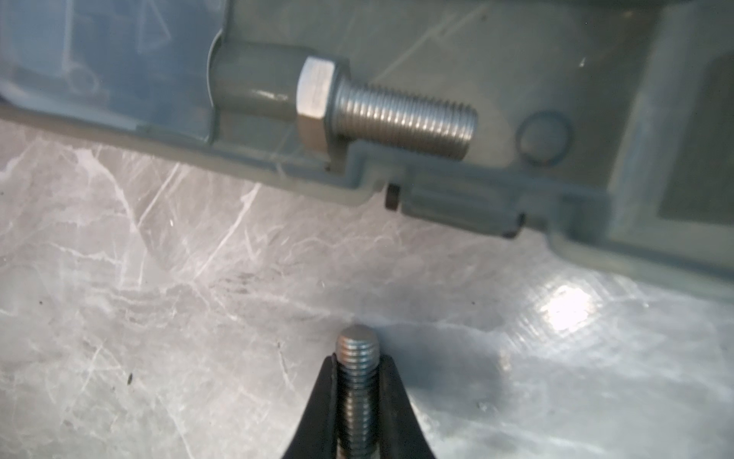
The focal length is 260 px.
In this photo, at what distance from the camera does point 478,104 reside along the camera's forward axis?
0.267 ft

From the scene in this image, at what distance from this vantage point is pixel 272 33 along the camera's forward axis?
3.79 inches

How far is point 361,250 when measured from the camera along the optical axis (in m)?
0.096

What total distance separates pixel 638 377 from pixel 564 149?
6.9 cm

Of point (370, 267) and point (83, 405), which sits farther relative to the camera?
point (83, 405)

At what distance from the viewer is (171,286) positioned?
12.0 centimetres

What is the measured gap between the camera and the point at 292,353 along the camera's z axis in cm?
10.7

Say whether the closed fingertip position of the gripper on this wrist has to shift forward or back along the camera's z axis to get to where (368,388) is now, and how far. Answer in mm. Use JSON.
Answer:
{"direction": "back", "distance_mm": 20}

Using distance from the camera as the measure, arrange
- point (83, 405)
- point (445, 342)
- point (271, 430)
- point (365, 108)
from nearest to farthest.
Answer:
point (365, 108) < point (445, 342) < point (271, 430) < point (83, 405)

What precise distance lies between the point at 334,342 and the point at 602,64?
12.0 cm

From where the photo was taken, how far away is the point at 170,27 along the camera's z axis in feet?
0.262

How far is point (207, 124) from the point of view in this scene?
0.103 metres

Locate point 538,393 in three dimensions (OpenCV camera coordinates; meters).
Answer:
(0.060, 0.053, 0.085)

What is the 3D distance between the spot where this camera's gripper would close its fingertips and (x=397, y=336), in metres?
0.019

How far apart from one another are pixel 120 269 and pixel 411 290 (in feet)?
0.466

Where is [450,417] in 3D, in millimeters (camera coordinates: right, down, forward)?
(33, 66, 93)

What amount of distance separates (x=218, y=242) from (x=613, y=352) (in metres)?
0.146

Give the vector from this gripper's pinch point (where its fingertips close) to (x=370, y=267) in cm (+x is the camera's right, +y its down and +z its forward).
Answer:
(0.5, -3.5, 0.2)

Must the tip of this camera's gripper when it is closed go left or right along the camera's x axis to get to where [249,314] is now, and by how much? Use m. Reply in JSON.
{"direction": "left", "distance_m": 0.046}

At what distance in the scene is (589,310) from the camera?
8.0 centimetres

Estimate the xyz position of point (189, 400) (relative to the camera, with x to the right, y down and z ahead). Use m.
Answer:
(-0.081, 0.079, 0.123)

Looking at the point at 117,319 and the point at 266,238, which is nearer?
the point at 266,238

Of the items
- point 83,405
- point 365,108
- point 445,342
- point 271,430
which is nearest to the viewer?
point 365,108

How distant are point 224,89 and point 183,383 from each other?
126mm

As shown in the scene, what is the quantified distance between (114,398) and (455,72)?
214 mm

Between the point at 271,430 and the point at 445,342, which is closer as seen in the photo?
the point at 445,342

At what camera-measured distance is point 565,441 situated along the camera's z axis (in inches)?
3.31
